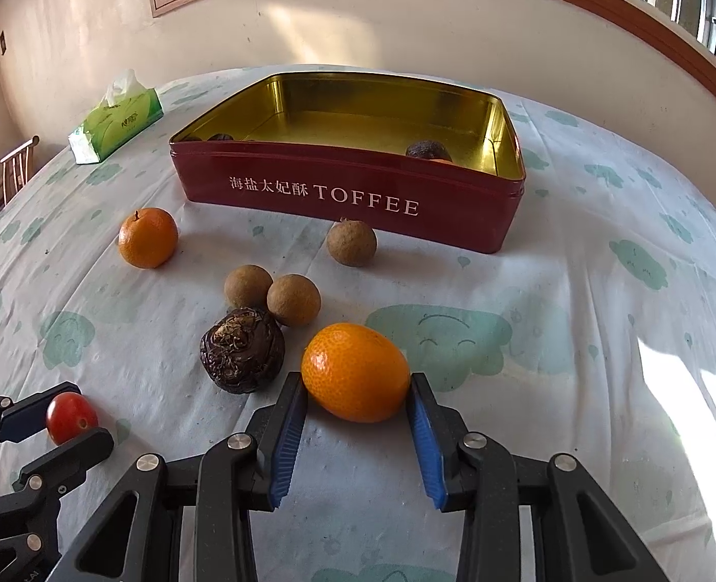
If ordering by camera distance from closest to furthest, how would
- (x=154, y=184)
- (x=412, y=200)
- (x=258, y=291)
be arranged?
(x=258, y=291)
(x=412, y=200)
(x=154, y=184)

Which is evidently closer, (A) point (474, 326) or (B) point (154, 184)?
(A) point (474, 326)

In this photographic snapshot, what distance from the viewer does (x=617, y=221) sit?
203 mm

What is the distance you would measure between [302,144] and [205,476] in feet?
0.504

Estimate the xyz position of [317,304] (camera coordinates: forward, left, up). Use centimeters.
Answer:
(13.5, 1.8, -0.6)

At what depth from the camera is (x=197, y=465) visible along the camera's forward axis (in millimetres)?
69

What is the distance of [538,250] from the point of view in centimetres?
17.5

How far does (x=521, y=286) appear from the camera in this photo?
0.158m

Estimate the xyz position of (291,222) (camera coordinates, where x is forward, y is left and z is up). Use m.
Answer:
(0.189, 0.041, 0.042)

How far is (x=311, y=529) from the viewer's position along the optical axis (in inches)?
3.59

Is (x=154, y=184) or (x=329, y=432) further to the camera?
(x=154, y=184)

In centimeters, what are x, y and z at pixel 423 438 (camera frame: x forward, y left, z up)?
(9.1, -2.1, -4.7)

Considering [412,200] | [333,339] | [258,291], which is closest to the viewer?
[333,339]

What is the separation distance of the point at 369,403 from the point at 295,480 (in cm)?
4.5

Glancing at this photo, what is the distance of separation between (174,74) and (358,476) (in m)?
1.042

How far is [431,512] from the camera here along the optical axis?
94 millimetres

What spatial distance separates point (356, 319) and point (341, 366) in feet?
0.156

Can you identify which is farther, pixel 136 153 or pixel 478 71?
pixel 478 71

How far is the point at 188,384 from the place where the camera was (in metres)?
0.125

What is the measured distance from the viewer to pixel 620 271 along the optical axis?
167mm

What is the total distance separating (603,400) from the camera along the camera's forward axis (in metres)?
0.115

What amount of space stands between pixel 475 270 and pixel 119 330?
0.674 feet

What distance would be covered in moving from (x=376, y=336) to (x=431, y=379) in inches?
1.49
